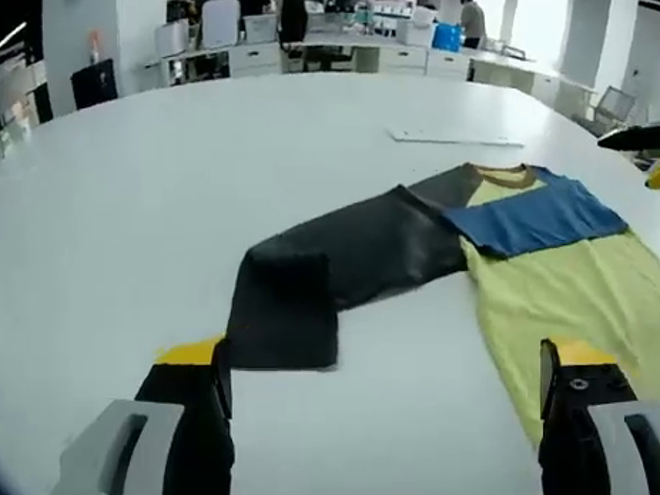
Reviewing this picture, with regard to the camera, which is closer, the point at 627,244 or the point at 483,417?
the point at 483,417

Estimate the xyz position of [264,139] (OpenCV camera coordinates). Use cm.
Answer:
(-12.0, -18.5, 49.8)

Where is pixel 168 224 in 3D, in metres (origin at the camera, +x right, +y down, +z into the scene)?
(-0.196, -0.022, 0.328)

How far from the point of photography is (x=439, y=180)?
38.8 cm

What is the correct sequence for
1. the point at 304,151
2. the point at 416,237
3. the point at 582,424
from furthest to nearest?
1. the point at 304,151
2. the point at 416,237
3. the point at 582,424

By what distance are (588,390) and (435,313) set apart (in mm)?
183

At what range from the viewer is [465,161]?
1.456ft

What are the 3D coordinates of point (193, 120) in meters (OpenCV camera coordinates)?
(-0.320, -0.270, 0.589)

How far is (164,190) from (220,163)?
9.9 centimetres

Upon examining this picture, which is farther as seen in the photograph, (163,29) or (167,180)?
(163,29)

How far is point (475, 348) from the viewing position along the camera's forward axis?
0.694 feet

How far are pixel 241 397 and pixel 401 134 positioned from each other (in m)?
0.48

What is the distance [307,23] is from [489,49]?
3.19 m

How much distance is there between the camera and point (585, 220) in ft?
1.04

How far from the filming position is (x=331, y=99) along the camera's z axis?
2.226 ft

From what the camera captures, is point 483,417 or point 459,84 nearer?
point 483,417

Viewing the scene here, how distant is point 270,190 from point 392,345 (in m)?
0.25

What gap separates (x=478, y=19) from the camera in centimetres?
323.9

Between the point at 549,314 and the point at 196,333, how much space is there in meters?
0.31

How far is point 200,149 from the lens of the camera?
1.560 ft

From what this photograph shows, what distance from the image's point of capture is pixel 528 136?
1.830 ft

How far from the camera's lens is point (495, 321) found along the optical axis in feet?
0.74

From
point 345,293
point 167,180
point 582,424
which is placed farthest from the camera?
point 167,180
